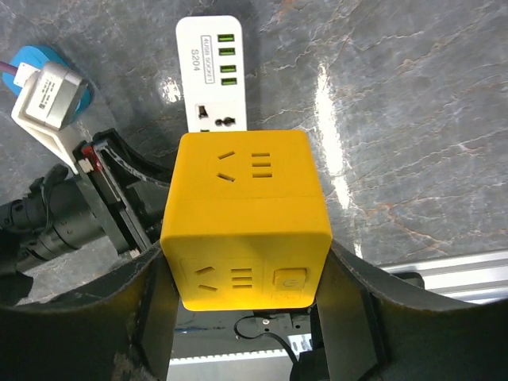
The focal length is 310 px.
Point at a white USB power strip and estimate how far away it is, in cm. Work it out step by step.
Pixel: (209, 40)
Edge pixels: (181, 75), (243, 72)
Size in pixels = sqrt((243 - 181)**2 + (75 - 72)**2) = 62 px
Real size ~ 4.9 cm
Distance = focal length * real size / size in pixels = 310 * 4.9 / 62 = 24.5 cm
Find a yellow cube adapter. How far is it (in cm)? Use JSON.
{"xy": [246, 238], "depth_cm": 10.8}
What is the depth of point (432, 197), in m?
0.304
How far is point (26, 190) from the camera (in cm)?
35.2
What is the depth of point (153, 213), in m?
0.258
